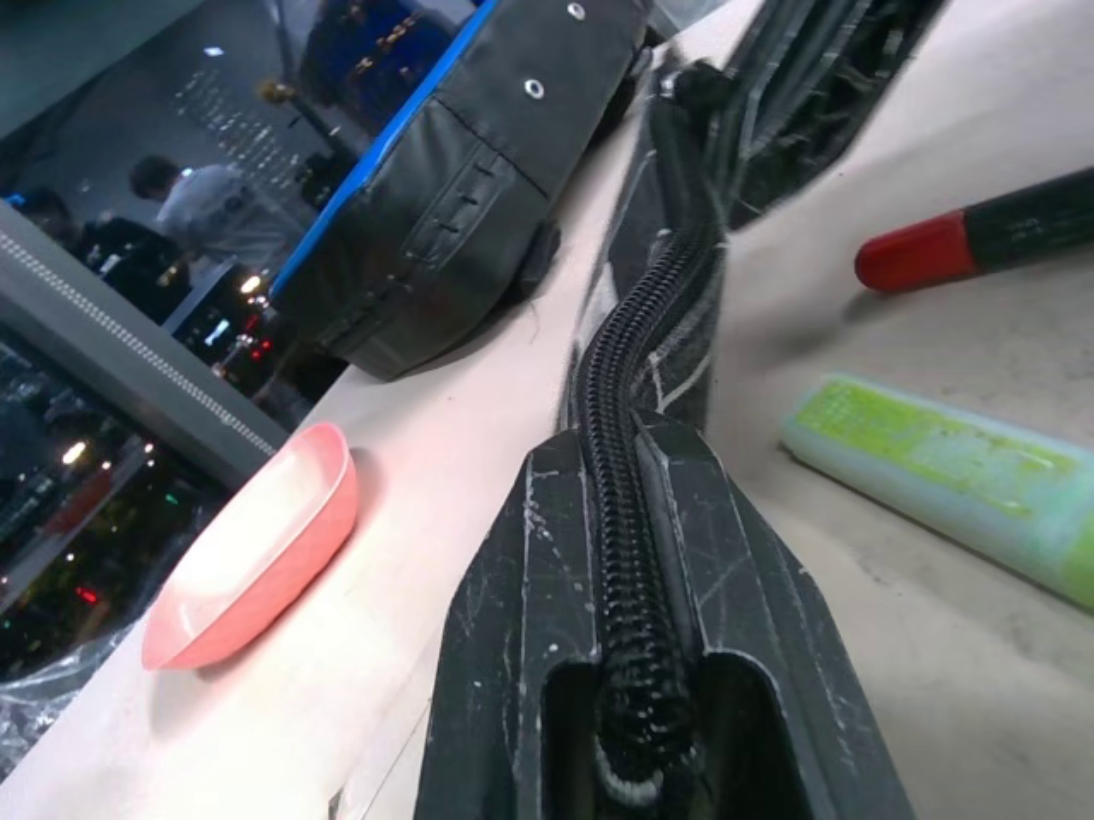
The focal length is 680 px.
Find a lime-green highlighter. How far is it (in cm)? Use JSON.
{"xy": [1004, 487], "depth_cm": 13.1}
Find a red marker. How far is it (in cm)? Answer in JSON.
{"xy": [1016, 229], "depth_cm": 17.5}
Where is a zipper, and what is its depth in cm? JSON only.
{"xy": [646, 747], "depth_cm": 5.8}
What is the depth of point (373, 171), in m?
0.38
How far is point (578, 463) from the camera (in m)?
0.08
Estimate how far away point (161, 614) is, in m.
0.40
